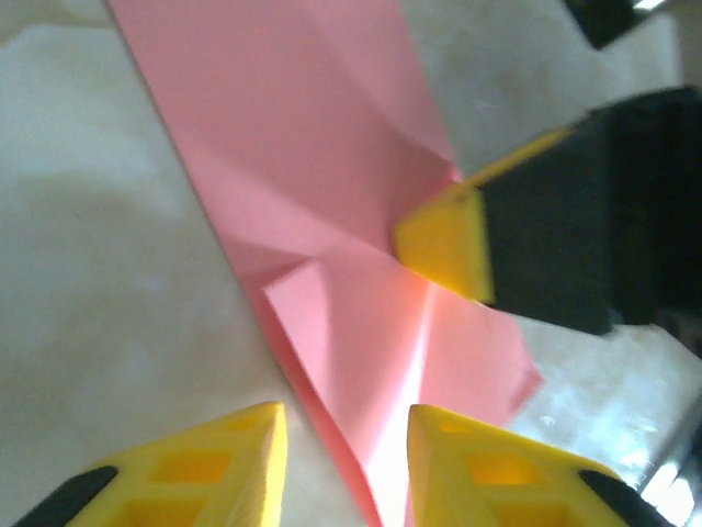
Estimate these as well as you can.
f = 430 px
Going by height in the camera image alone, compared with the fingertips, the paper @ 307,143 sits higher.
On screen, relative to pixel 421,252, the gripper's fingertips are lower.
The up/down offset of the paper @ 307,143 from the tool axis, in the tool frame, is 0.047 m up.
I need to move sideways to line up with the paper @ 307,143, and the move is 0.013 m to the left.
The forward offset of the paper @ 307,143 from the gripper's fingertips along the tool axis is 0.073 m.
